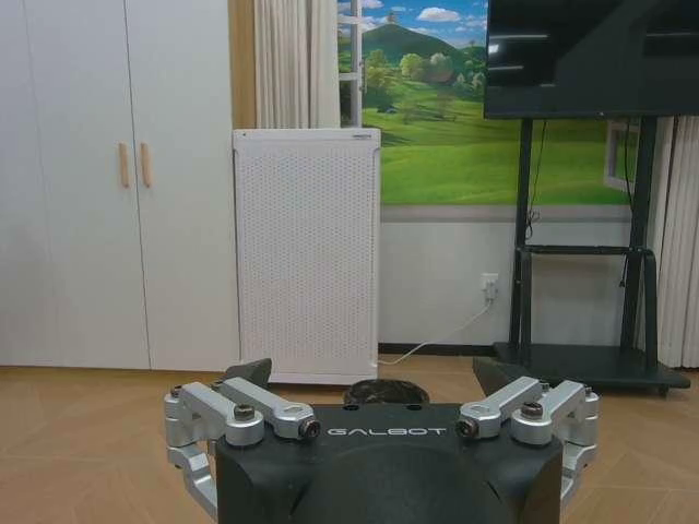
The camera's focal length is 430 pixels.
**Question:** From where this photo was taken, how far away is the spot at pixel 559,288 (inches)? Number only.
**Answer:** 83.6

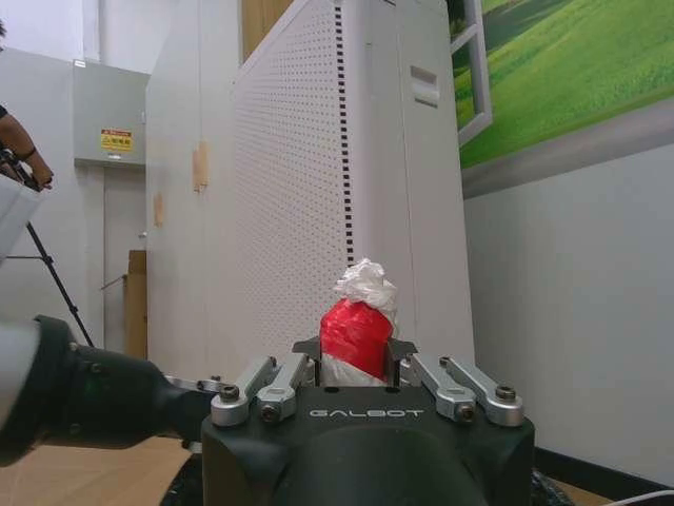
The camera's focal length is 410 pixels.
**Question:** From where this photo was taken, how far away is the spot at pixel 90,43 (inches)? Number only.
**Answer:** 111.0

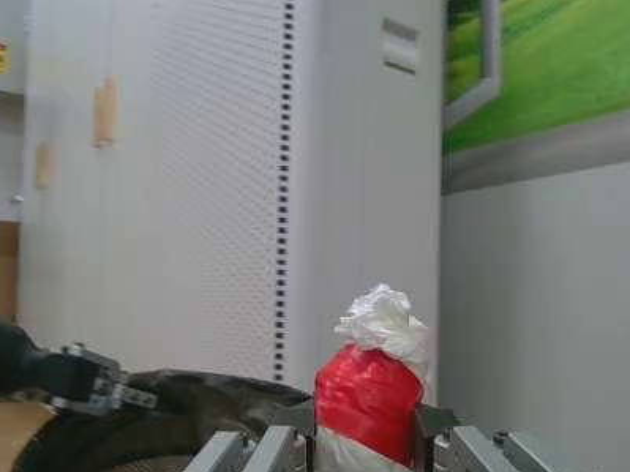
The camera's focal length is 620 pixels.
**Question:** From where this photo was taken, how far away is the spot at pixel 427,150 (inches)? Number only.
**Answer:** 38.0

